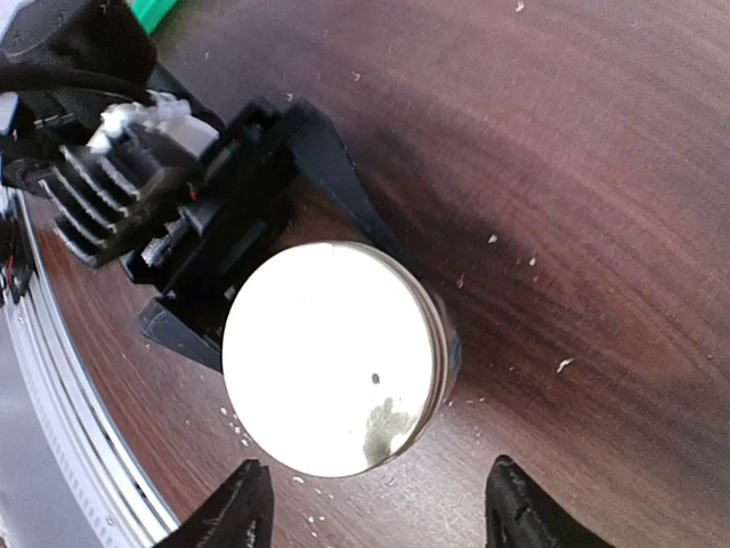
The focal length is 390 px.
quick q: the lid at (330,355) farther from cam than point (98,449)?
no
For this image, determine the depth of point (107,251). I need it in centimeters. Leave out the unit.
8.1
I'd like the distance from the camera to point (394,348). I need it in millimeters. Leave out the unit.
117
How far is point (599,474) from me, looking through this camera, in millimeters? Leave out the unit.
140
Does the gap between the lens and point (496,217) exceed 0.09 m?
yes
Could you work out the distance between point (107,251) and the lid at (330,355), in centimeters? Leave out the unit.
7.5
